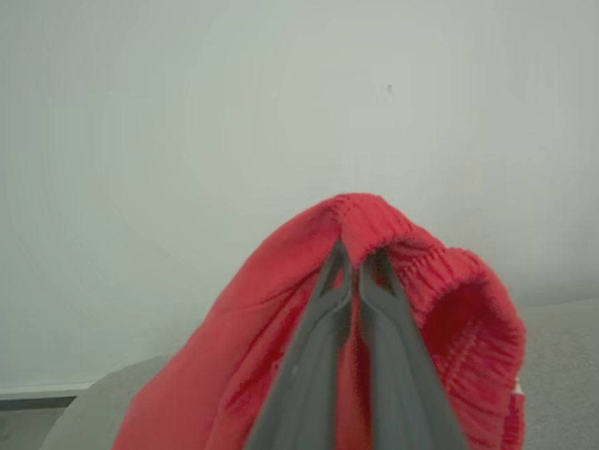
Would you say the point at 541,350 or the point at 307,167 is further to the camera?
the point at 307,167

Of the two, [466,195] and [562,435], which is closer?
[562,435]

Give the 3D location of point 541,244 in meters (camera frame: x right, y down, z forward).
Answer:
(0.360, 0.031, 0.457)

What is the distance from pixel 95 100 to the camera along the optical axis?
43.0 cm

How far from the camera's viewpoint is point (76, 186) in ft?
1.608

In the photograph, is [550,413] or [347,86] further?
[347,86]

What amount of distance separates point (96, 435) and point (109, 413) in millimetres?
21

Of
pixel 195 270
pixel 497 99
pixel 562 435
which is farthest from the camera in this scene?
pixel 195 270

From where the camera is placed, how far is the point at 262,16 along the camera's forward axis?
36.8 centimetres

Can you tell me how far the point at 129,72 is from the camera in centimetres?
41.0

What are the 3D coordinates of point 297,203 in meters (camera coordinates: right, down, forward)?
(-0.003, -0.030, 0.466)

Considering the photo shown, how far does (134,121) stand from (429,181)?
38.2 centimetres

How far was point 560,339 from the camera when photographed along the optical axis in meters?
0.327

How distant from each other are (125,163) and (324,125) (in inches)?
10.41

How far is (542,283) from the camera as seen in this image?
1.596 feet

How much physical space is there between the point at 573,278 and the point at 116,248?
0.704 m

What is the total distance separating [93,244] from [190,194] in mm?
173

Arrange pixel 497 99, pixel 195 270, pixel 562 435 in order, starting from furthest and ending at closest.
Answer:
pixel 195 270, pixel 497 99, pixel 562 435

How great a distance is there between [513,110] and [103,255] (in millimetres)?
599

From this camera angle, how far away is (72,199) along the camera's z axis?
0.499m

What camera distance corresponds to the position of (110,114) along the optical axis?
17.22 inches

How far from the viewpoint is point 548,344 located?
0.324 metres

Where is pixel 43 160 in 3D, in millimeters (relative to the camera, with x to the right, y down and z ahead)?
(-335, -85, 474)
